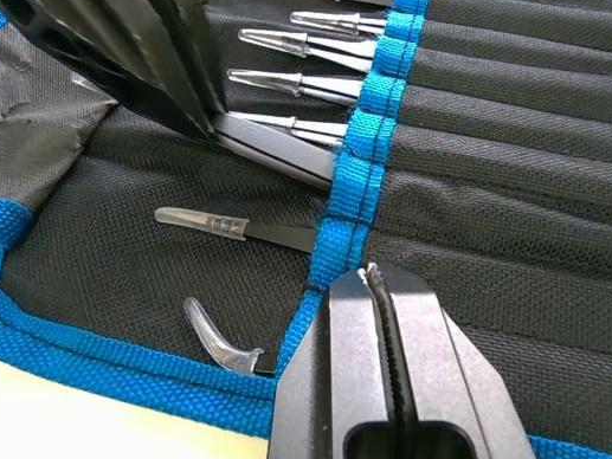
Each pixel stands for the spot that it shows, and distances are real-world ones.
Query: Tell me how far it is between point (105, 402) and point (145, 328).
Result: 1.8 cm.
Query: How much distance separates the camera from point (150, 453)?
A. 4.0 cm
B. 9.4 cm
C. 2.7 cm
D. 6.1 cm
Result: B. 9.4 cm
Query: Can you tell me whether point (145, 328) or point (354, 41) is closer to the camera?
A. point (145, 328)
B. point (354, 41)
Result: A. point (145, 328)
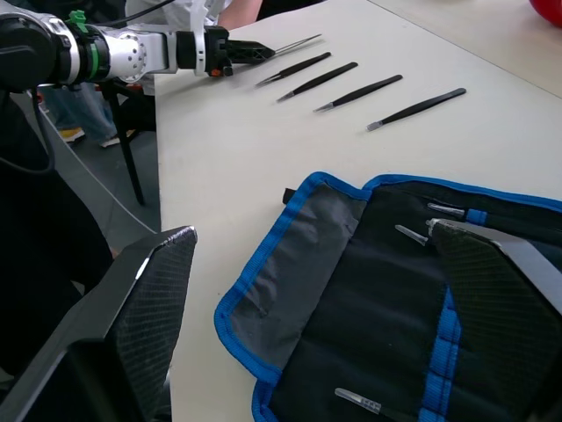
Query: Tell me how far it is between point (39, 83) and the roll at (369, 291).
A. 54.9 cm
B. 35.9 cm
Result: B. 35.9 cm
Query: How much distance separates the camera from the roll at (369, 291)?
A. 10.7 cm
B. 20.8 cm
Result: B. 20.8 cm
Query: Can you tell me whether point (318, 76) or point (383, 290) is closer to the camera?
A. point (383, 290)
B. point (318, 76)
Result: A. point (383, 290)
